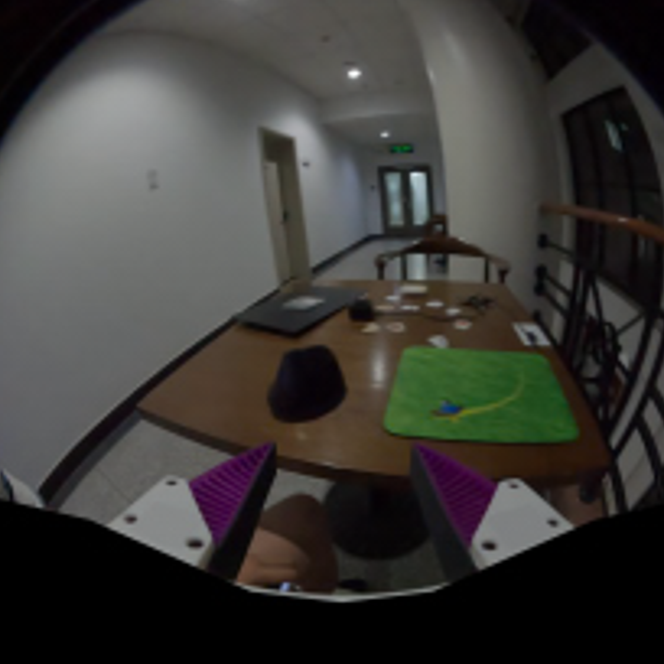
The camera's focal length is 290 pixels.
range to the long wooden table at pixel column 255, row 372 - 47 cm
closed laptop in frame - yes
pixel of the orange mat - not visible
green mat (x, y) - column 483, row 392
